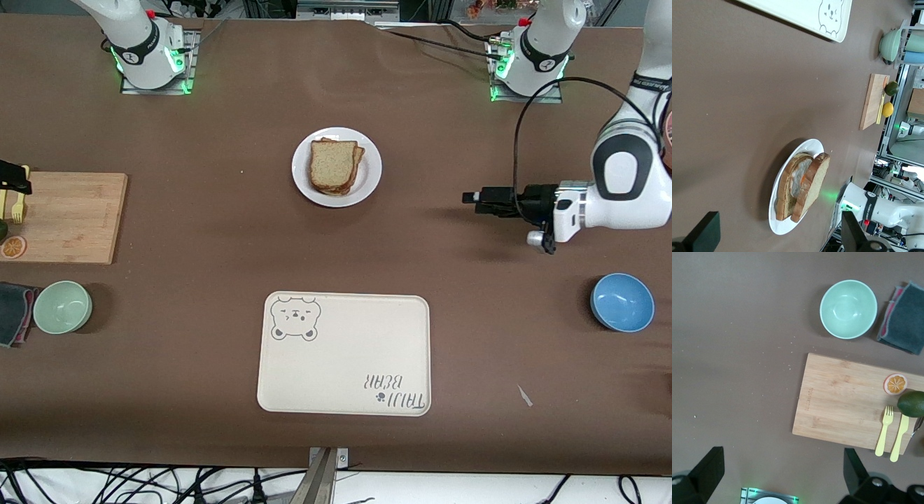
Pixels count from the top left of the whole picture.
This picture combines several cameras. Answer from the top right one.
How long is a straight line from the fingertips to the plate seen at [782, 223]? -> It measures 33.4cm.
